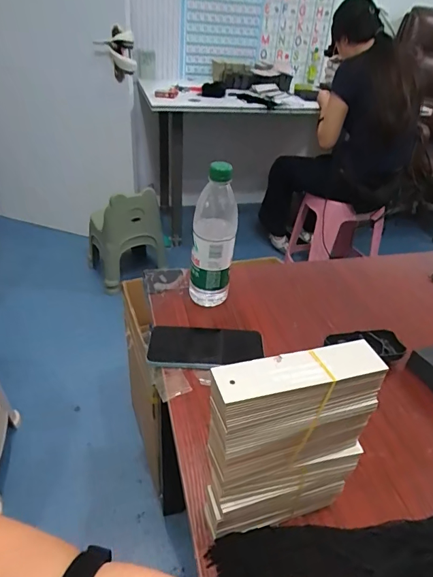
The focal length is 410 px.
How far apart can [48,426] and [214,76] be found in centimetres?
181.3

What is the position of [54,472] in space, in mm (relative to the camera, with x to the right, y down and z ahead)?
(-475, 541, 1198)

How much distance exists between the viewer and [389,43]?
1.43 metres

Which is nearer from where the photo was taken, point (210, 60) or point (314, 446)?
point (314, 446)

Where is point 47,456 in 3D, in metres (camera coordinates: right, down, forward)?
(-0.513, 0.511, 1.237)

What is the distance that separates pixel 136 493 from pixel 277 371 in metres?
1.00

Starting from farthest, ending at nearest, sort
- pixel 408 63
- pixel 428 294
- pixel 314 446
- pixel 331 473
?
pixel 408 63, pixel 428 294, pixel 331 473, pixel 314 446

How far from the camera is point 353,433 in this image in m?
0.34

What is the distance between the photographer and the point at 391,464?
46.5 cm

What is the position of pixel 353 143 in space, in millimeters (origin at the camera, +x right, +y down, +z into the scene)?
(552, -582, 1641)

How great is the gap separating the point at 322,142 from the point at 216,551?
1562 mm

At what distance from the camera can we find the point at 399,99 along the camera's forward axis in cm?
145.6

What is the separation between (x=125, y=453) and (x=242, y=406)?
1.06 metres

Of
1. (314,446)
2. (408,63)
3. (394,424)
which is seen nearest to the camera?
(314,446)

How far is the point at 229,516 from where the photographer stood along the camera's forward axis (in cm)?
34.6

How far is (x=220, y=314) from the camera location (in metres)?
0.71

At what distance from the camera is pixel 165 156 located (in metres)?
2.15

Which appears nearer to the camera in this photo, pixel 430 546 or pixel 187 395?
pixel 430 546

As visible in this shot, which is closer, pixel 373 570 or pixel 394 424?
pixel 373 570

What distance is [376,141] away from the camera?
1604 millimetres

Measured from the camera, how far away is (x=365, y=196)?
1.80 m

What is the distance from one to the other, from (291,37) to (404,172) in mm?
992

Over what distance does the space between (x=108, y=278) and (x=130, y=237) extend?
0.713 ft
